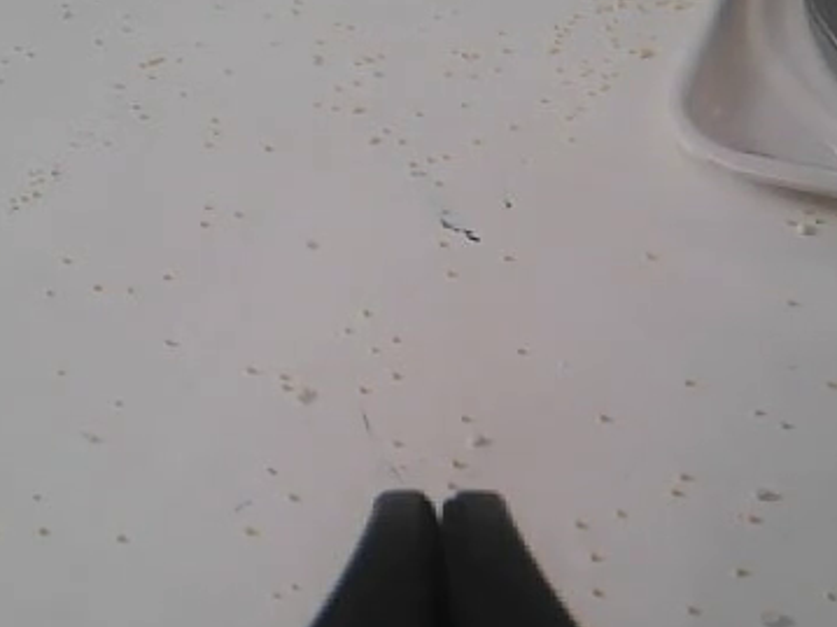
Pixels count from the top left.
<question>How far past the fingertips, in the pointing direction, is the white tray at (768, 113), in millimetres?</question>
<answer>237 mm</answer>
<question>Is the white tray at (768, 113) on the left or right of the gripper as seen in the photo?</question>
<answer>Right</answer>
